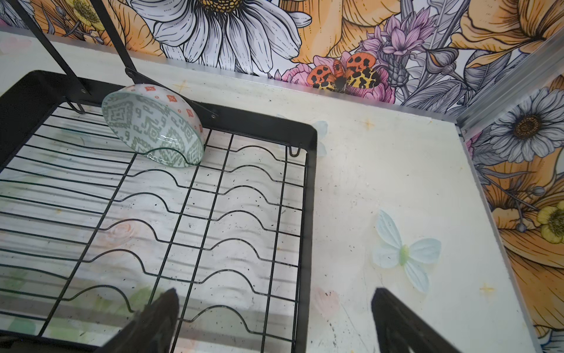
(1) Moving the bowl at (x=149, y=116) away from the photo's centre by pulling: which side is the puller on, left or right?
Solution: left
(2) I want a half-size crop that excludes the part of the dish rack at (x=118, y=227). Which half do I discard, left or right?
Solution: left
